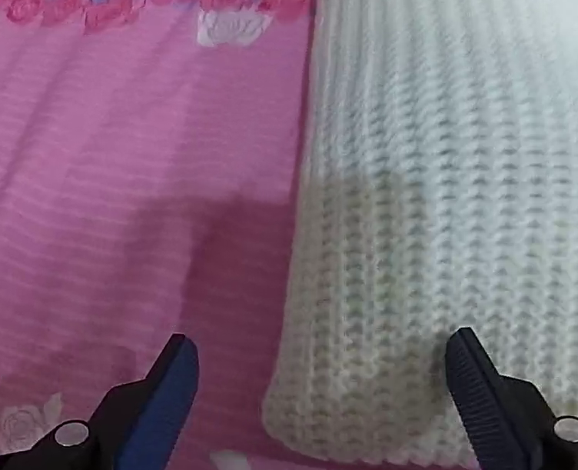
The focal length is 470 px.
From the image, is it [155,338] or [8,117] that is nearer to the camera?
[155,338]

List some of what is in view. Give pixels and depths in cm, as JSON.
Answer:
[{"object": "floral bedsheet", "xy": [14, 176], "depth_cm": 17.2}]

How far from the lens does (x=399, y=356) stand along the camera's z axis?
119 millimetres

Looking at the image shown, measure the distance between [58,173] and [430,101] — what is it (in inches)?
5.52

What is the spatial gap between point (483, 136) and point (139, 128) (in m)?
0.129

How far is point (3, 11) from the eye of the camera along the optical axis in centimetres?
21.3

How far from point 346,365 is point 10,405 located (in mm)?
116

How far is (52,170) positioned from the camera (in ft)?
0.567

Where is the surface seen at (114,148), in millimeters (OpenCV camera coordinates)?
(-69, -34, 177)

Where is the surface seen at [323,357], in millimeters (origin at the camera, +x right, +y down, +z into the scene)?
(9, 33, 127)

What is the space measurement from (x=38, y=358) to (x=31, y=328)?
0.011 m

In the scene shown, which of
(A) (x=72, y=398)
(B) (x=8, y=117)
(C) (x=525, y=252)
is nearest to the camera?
(C) (x=525, y=252)

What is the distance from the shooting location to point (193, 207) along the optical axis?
168 mm

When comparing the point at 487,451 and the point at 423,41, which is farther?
the point at 423,41

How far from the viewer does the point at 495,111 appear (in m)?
0.127

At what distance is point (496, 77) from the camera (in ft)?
0.433

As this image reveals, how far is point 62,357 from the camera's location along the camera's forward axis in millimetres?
146

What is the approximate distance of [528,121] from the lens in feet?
0.405
